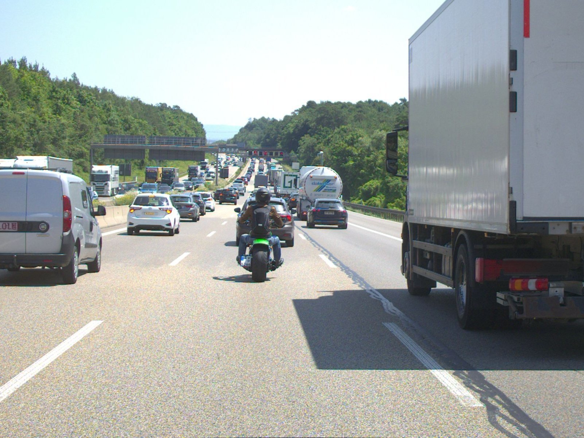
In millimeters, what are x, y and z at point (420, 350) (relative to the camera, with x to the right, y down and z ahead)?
(1276, 1294, 12413)

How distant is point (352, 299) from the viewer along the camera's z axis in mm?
18245

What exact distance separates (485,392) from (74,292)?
965 cm

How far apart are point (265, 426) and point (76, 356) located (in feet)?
12.2

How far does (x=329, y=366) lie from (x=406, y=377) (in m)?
1.04

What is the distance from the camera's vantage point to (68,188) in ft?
65.0

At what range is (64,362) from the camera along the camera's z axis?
11191mm

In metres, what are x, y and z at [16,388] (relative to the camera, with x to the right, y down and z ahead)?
(-2.14, 1.30, 9.70)

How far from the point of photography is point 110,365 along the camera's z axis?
11.0 meters

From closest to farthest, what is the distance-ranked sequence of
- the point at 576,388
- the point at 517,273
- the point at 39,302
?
the point at 576,388 < the point at 517,273 < the point at 39,302

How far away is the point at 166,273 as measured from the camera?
2328 cm

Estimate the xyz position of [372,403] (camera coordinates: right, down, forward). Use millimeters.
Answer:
(594, 1356, 9245)

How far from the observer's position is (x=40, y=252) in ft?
64.8

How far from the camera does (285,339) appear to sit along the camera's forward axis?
43.0ft

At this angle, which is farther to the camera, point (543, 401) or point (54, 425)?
point (543, 401)

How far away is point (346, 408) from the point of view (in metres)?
9.00

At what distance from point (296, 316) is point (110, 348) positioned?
3.91m

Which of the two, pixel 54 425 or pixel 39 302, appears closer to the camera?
pixel 54 425

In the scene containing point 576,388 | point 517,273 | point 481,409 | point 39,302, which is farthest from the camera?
point 39,302

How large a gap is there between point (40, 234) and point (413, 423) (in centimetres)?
1233

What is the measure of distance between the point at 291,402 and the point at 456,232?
24.6 ft

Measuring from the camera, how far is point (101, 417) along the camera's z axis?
8466mm
